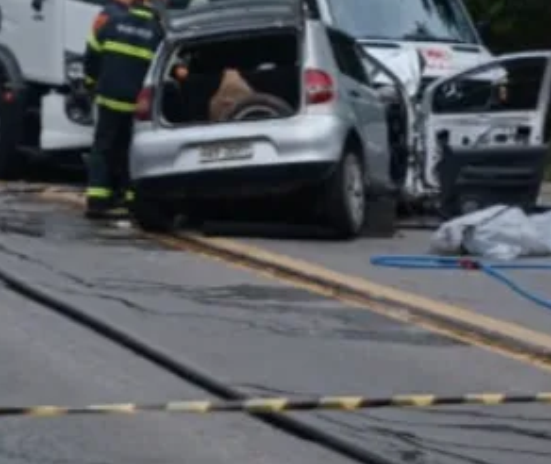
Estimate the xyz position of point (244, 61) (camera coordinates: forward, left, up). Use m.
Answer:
(15.03, 0.22, 1.23)

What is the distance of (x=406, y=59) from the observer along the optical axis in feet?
58.7

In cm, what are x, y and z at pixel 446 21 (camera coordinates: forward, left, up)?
(1921, -157, 194)

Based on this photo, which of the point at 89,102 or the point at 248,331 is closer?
the point at 248,331

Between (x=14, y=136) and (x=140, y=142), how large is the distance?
14.2ft

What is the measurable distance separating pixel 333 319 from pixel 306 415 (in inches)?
103

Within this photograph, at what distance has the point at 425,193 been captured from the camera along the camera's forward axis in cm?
1602

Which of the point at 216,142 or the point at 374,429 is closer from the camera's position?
the point at 374,429

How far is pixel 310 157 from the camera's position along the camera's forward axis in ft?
46.6

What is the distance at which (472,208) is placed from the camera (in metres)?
15.1

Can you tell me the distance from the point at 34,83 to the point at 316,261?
591 centimetres

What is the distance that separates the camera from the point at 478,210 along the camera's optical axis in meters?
14.9

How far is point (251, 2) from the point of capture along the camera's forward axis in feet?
48.8

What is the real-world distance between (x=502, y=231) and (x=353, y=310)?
2.63 meters

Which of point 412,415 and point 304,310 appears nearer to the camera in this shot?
point 412,415

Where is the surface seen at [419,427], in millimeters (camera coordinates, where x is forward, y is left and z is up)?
(8527, -585, -790)

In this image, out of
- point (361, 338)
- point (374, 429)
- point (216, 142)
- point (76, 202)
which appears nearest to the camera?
point (374, 429)

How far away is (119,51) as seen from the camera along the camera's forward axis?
1566 centimetres

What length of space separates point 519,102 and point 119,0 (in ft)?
10.8

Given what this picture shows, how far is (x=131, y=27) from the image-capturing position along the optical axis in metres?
15.7

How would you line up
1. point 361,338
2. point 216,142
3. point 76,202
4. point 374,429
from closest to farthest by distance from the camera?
point 374,429, point 361,338, point 216,142, point 76,202

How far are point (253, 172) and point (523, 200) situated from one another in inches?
83.5

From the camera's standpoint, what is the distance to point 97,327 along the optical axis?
1074cm
